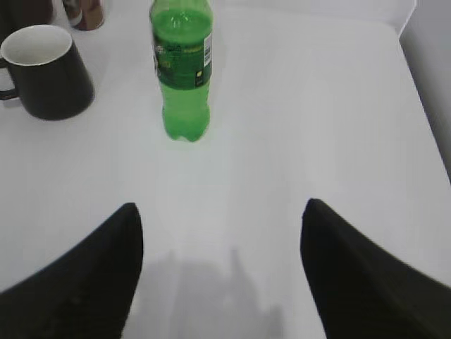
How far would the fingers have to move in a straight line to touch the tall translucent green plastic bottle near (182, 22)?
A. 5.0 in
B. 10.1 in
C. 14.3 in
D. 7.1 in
B. 10.1 in

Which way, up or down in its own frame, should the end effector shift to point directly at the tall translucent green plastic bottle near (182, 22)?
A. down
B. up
B. up

